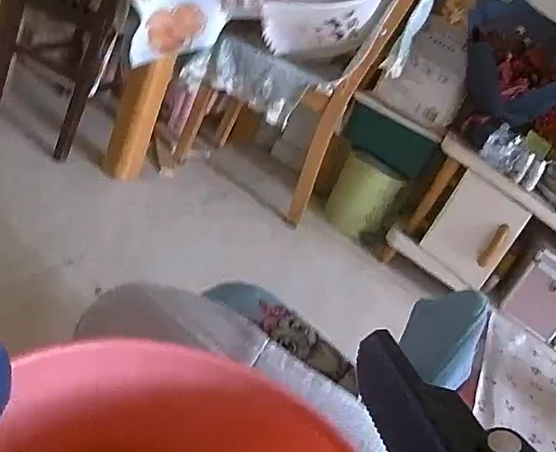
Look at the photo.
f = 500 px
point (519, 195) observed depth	1300 mm
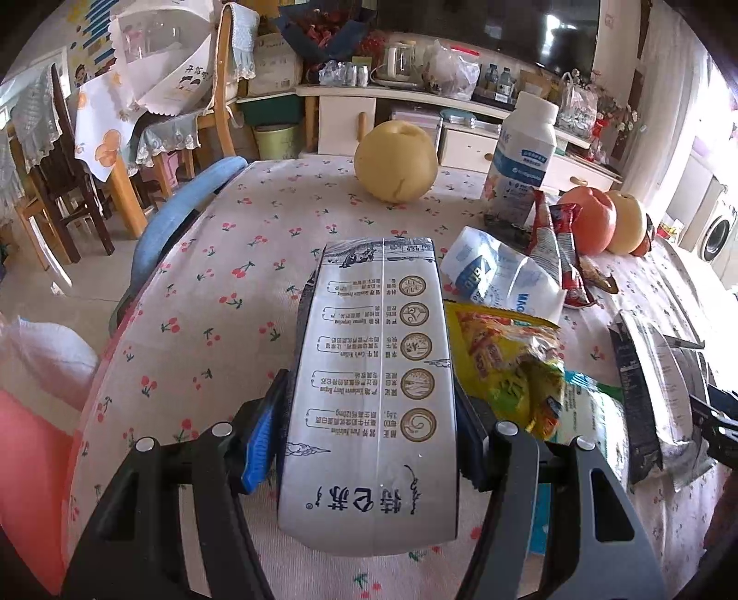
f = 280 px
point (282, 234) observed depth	219 mm
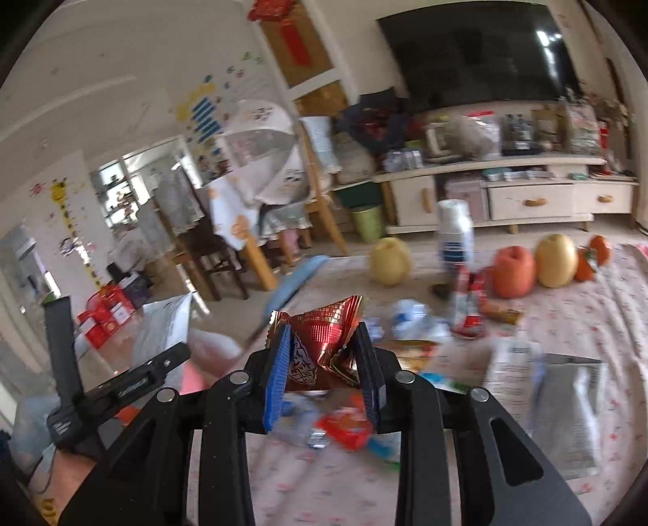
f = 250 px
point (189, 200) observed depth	1168 mm
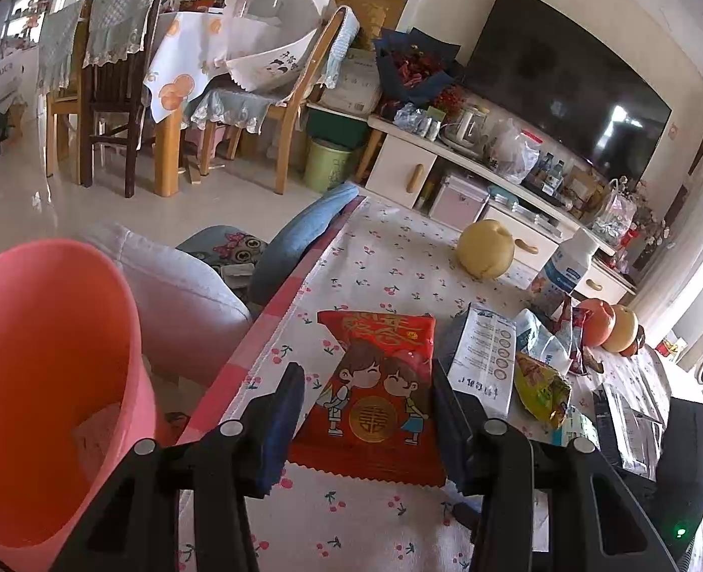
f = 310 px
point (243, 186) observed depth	1322 mm
